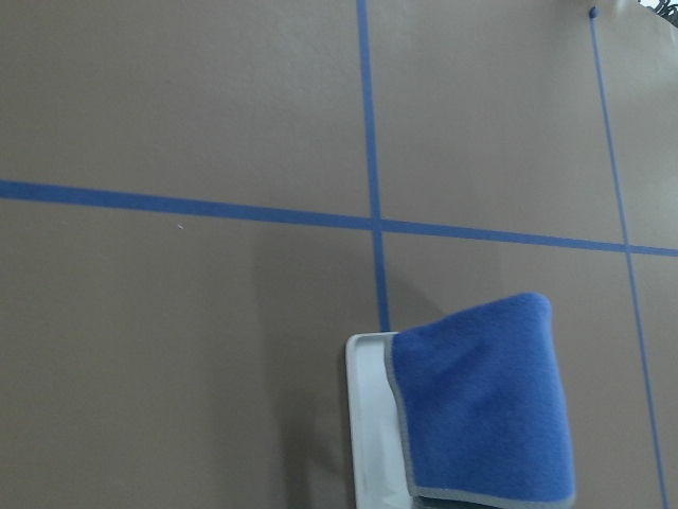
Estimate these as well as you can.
How far is point <569, 87> from where the picture was taken?
Answer: 601 mm
How much distance separates the camera from point <124, 160>?
Answer: 299 mm
what depth is point <504, 459> at
Answer: 272 mm
Find the depth of point <130, 86>.
Answer: 308 mm
Is distance camera to point <411, 112> smaller than 900 mm?
Answer: yes
Find the real distance, not the image one, between point <411, 112> and point <504, 459>.
Answer: 296 mm
Could you check if point <190, 304> is closer to the camera than 600 mm?
Answer: yes
